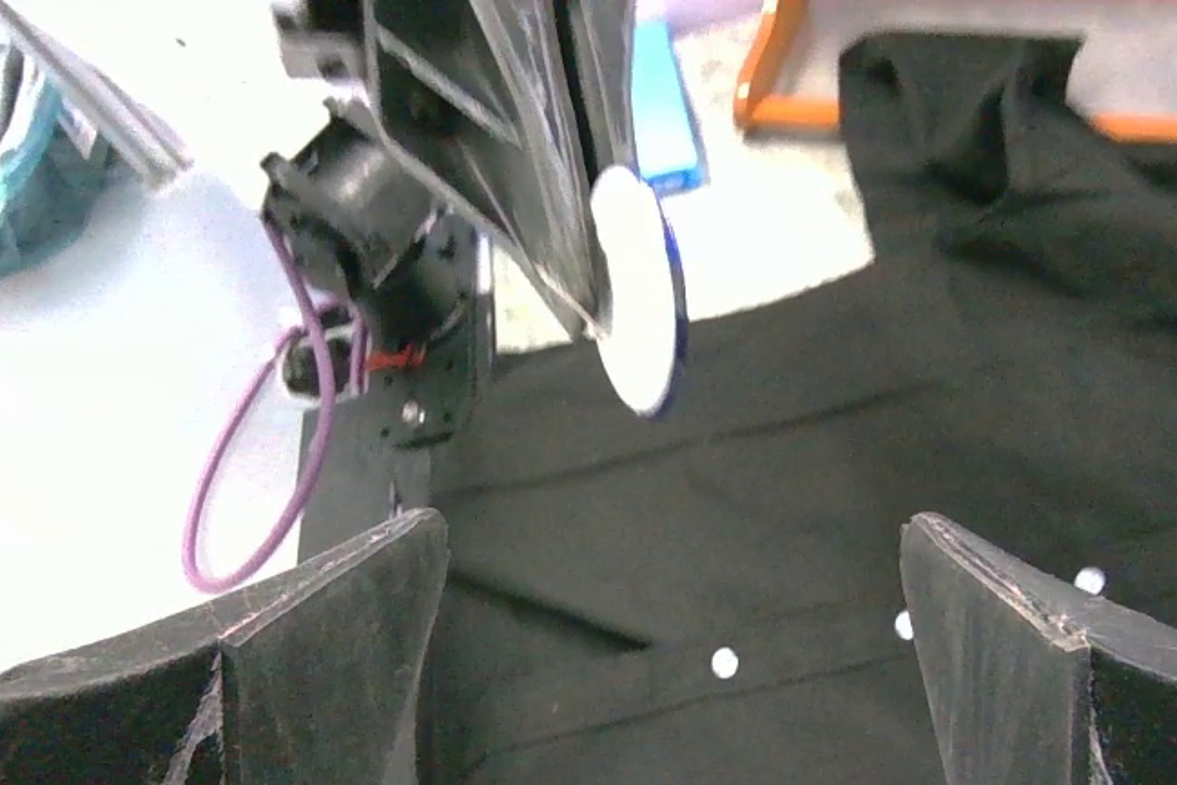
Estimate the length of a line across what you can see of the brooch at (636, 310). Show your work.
True span: about 4.0 cm
Edge pixels: (635, 414), (638, 178)
Span in the image = sqrt((638 - 635)^2 + (414 - 178)^2) = 236 px
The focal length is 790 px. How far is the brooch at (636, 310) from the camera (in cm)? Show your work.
Distance = focal length * true span / span in the image = 790 * 4.0 / 236 = 13.4 cm
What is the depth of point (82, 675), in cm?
7.1
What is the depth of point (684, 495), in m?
0.424
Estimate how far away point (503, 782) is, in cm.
35.4
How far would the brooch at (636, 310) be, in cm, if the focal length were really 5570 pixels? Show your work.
Distance = focal length * true span / span in the image = 5570 * 4.0 / 236 = 94.4 cm
